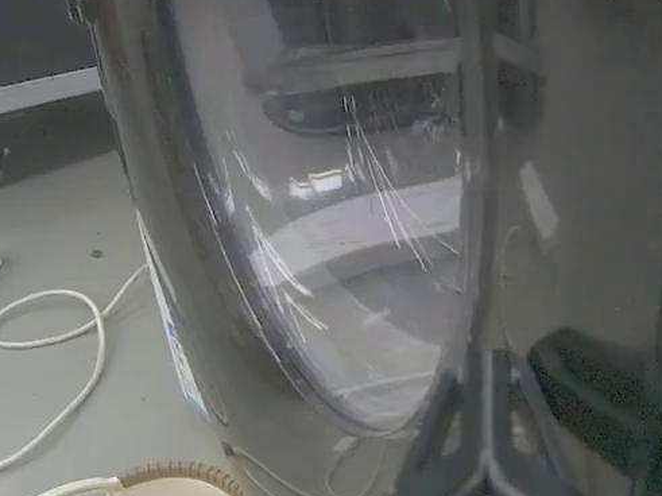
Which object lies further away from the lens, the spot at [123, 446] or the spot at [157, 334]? The spot at [157, 334].
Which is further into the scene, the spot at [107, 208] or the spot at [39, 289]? The spot at [107, 208].
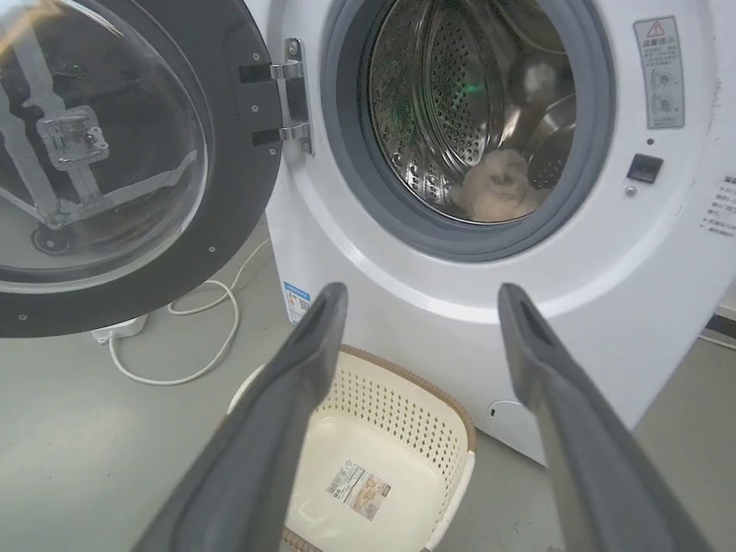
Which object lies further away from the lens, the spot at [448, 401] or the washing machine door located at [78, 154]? The spot at [448, 401].
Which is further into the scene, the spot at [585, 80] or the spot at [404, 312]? The spot at [404, 312].
